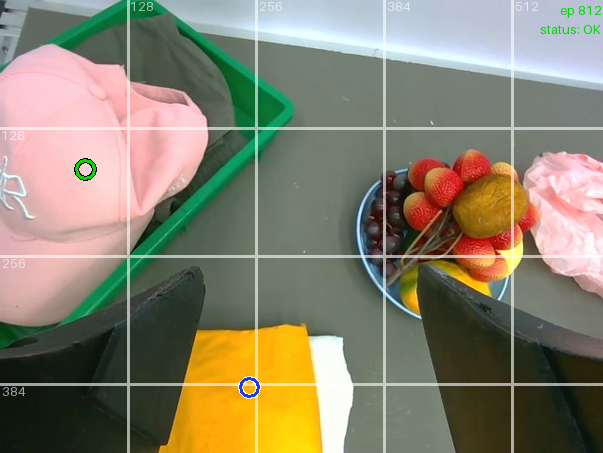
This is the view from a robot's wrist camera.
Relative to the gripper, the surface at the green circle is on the left.
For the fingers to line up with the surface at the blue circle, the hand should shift 5.1 centimetres to the left.
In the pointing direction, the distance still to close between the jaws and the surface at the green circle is 13.3 centimetres.
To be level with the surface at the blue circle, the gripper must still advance 1.7 centimetres.
